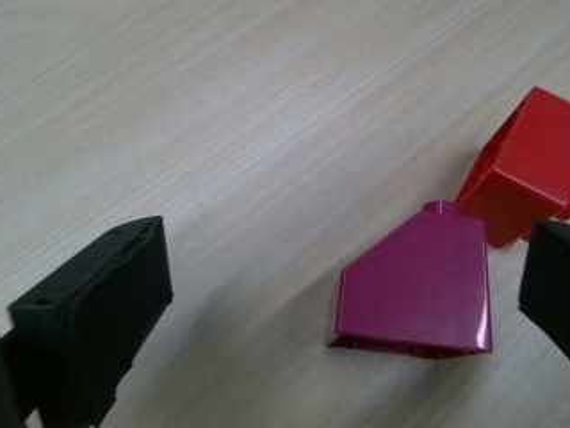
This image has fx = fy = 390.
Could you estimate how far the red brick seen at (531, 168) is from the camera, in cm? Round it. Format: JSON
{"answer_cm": 9}
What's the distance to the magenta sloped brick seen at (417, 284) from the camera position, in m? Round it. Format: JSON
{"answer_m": 0.08}
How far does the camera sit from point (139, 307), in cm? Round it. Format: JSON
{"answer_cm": 8}
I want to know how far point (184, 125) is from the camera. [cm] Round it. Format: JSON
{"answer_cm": 14}
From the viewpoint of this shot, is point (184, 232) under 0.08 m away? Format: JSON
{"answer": false}
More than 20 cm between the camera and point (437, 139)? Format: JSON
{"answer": false}
